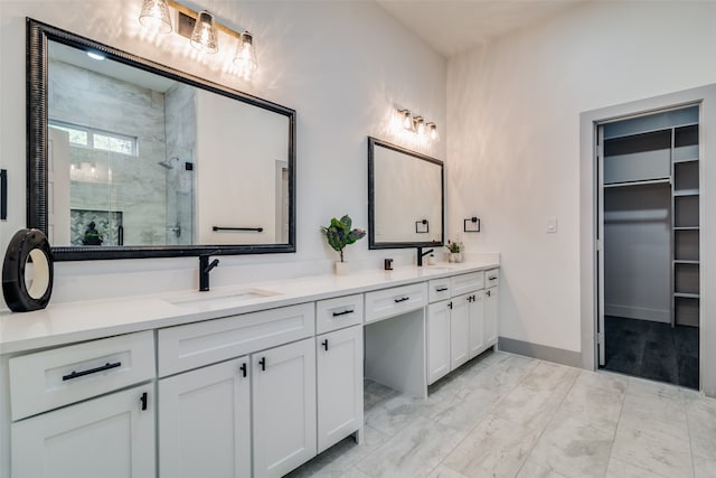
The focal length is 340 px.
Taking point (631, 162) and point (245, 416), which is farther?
point (631, 162)

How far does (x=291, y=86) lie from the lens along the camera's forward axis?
212cm

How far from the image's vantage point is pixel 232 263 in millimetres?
1812

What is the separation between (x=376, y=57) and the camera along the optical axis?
273 cm

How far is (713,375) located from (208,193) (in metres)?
3.33

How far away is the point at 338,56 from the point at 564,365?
300cm

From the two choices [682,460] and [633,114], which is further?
[633,114]

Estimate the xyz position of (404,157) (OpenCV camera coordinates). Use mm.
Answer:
(405, -713, 2975)

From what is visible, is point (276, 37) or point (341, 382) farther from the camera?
point (276, 37)

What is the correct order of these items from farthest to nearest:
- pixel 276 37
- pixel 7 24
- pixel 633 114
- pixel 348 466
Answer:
pixel 633 114
pixel 276 37
pixel 348 466
pixel 7 24

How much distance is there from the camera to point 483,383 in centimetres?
247

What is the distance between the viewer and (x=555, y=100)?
113 inches

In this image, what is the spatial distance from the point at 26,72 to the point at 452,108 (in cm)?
321

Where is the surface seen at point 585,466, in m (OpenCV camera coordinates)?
(1.06, 1.05, 1.58)

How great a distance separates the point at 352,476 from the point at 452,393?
1.04 metres

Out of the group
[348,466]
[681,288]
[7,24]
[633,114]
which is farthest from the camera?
[681,288]

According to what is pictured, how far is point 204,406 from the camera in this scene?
1.18 metres

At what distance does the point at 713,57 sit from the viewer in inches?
88.7

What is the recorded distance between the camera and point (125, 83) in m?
1.47

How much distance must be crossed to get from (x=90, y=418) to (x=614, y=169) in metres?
5.07

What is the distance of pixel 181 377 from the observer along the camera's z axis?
112cm

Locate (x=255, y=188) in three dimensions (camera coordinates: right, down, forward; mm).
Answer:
(-581, -286, 1933)

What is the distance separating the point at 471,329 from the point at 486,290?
0.41 m
